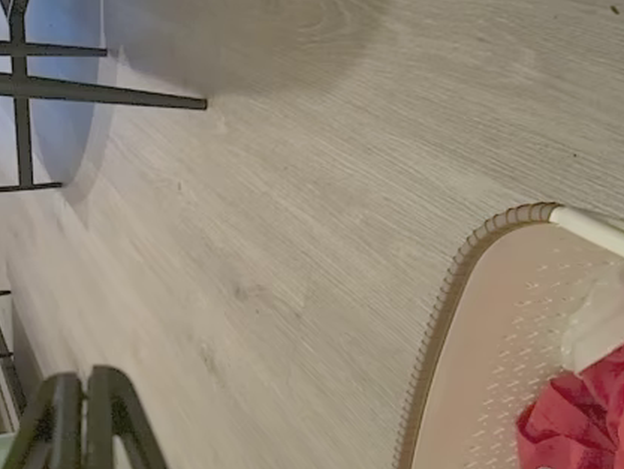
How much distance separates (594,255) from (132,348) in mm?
1178

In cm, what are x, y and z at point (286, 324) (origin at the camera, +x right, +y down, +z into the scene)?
(-3.3, 11.3, 97.0)

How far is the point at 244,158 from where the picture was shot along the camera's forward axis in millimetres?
1028

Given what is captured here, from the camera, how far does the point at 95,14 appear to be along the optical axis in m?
1.537

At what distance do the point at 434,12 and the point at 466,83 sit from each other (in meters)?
0.073

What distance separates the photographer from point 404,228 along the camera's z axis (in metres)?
0.763

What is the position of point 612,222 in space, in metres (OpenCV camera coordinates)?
(0.132, -0.005, 0.397)

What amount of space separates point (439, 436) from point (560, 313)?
11.2 centimetres

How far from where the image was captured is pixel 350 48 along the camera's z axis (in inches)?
31.91

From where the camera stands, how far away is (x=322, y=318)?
0.902 metres

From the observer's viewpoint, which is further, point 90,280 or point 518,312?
point 90,280

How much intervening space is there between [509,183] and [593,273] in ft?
0.523

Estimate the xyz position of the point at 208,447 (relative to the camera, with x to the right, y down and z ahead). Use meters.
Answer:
(-0.166, 0.354, 1.229)

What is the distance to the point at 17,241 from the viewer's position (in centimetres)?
258.4

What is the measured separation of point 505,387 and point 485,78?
256mm

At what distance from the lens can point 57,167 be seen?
1957mm

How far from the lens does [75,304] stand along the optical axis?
1909 millimetres

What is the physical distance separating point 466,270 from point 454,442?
0.457 feet

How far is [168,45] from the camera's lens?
4.033 ft
